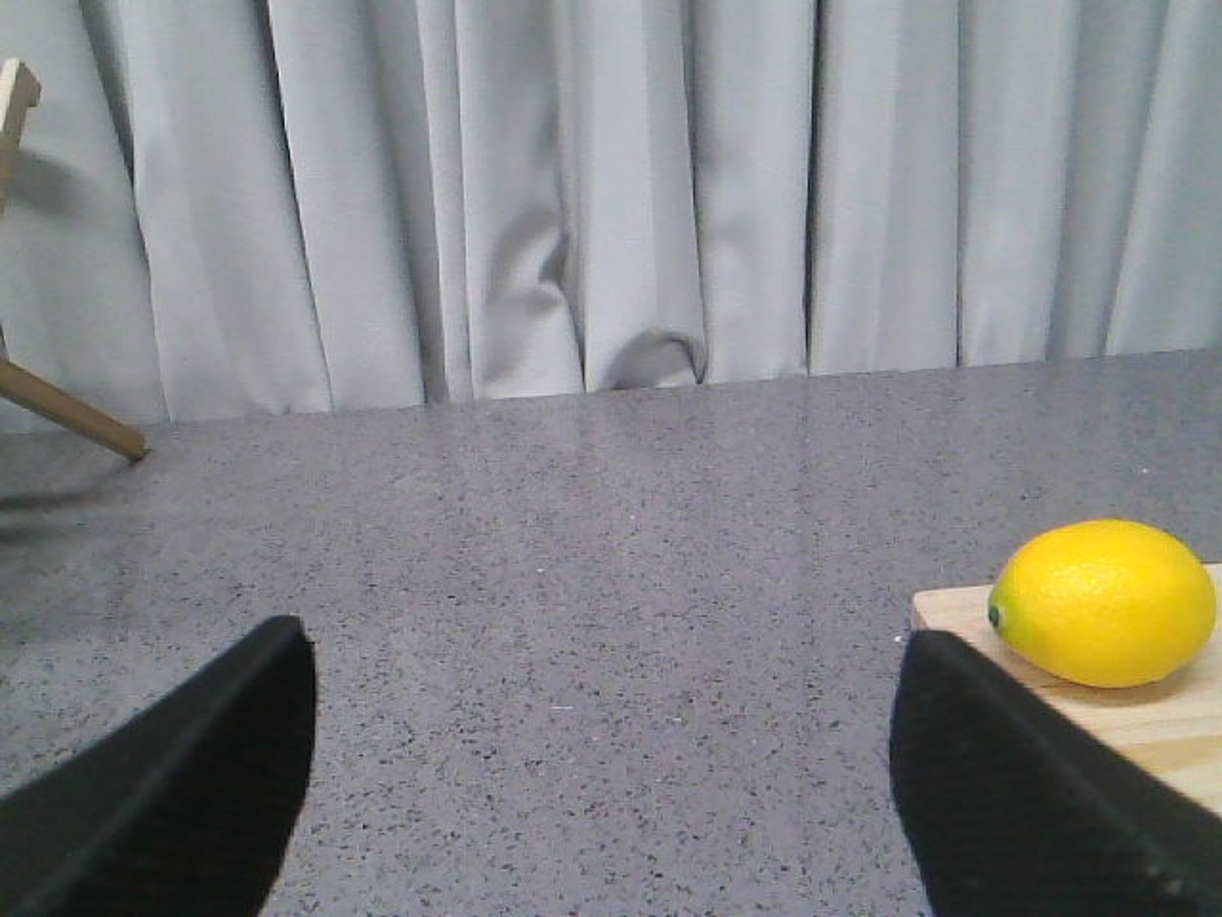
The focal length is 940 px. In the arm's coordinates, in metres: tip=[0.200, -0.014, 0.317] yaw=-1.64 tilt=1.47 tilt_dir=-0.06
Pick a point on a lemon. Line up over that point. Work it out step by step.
Lemon: at (1104, 602)
Spot straight below the gripper: below the image
Error right in the image ≈ 0.181 m
Error up in the image ≈ 0.197 m
Image right, in the arm's axes = (cos(yaw), sin(yaw)) = (cos(-1.64), sin(-1.64)) = (-0.069, -0.998)
Image up, in the arm's axes = (-sin(yaw), cos(yaw)) = (0.998, -0.069)
Move = error right × image right + error up × image up = 0.181 × (-0.069, -0.998) + 0.197 × (0.998, -0.069) = (0.184, -0.194) m
New position = tip + move = (0.200, -0.014) + (0.184, -0.194) = (0.384, -0.208) m
Distance to move = √(0.184² + (-0.194)²) = 0.267 m
Lined up before the move (within 0.02 m)? 0.267 ≥ 0.02, so no
